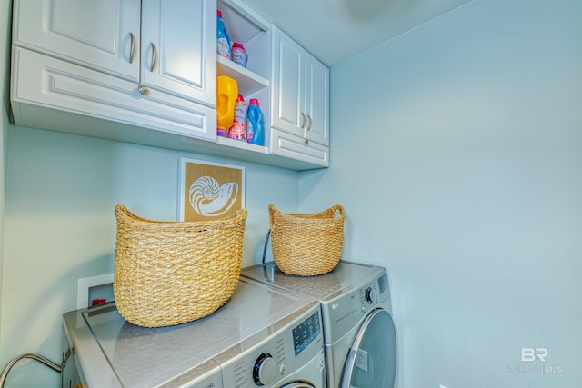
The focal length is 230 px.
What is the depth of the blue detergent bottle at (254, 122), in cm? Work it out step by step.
Opposite edges: (255, 98), (255, 144)
Physical size ≈ 25.2 cm
Apparent size = 144 - 98 = 46 px
Distance = focal length × physical size / apparent size = 230 × 25.2 / 46 = 126.0 cm
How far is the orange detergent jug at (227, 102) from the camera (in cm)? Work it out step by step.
Opposite edges: (225, 75), (224, 136)
Physical size ≈ 28.6 cm
Apparent size = √((225 - 224)² + (136 - 75)²) = 61 px
Distance = focal length × physical size / apparent size = 230 × 28.6 / 61 = 107.8 cm
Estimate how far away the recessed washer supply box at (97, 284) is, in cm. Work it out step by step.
Opposite edges: (77, 291), (112, 291)
Physical size ≈ 14.3 cm
Apparent size = 112 - 77 = 35 px
Distance = focal length × physical size / apparent size = 230 × 14.3 / 35 = 94.0 cm
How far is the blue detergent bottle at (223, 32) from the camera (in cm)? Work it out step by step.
Opposite edges: (221, 11), (223, 56)
Physical size ≈ 21.8 cm
Apparent size = √((223 - 221)² + (56 - 11)²) = 45 px
Distance = focal length × physical size / apparent size = 230 × 21.8 / 45 = 111.4 cm
